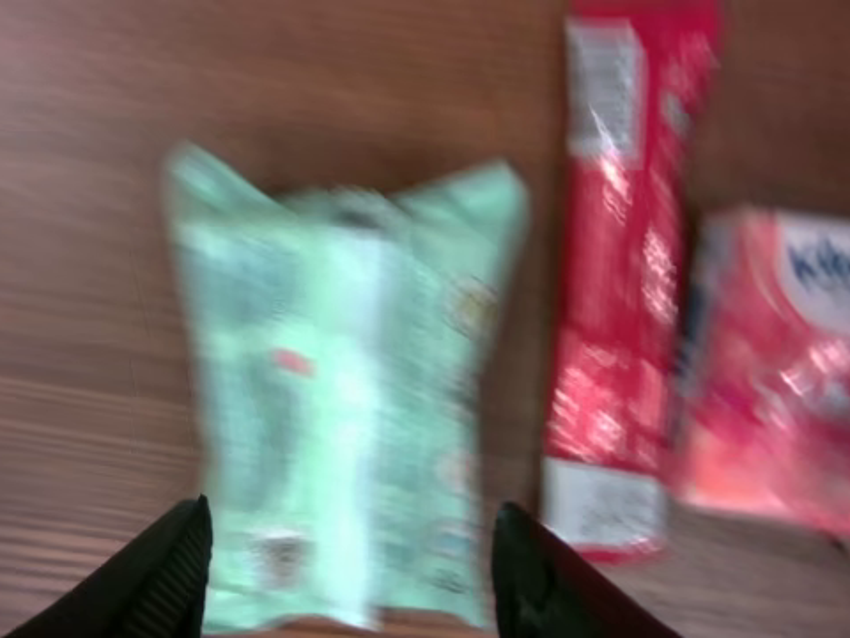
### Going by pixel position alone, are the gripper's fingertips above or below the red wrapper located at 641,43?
In the frame, the gripper's fingertips are below the red wrapper located at 641,43.

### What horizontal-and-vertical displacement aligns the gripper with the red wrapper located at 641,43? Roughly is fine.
3 inches right; 3 inches up.

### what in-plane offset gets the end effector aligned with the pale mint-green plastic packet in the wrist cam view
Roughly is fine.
0 inches left; 1 inch up.

